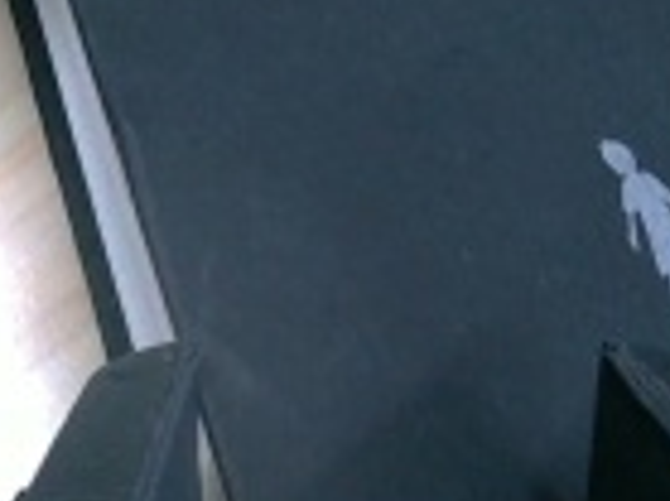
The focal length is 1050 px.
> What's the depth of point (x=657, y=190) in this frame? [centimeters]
14.5
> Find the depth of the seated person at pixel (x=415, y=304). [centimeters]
can't see any seated person
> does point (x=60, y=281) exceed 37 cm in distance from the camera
no
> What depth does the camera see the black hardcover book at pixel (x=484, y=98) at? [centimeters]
14.9
